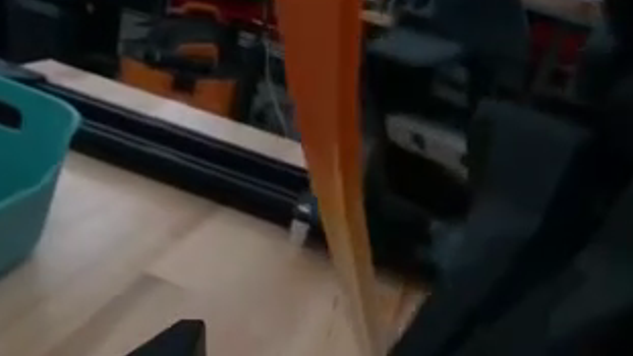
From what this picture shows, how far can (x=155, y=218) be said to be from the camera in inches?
16.85

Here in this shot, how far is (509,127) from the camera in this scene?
0.494 ft

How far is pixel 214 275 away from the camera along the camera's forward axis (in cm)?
38.2

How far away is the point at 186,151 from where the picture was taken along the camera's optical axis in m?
0.526

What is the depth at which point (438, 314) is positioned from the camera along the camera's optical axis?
0.129 metres

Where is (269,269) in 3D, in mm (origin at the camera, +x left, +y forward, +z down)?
(29, 404, 57)

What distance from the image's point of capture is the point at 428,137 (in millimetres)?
199

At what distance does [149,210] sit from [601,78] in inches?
13.08

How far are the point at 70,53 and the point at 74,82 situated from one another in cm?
219.3

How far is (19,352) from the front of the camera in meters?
0.279

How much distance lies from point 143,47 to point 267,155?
2.135 m

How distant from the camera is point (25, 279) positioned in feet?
1.081

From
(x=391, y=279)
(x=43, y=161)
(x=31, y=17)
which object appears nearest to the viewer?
(x=43, y=161)

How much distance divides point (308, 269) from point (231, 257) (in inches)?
1.97

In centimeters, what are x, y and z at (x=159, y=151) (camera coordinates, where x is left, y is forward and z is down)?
(11.6, 48.4, -1.9)

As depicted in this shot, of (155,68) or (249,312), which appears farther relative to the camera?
(155,68)

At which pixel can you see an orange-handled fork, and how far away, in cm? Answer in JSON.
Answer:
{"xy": [322, 96], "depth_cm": 8.1}

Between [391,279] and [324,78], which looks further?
[391,279]
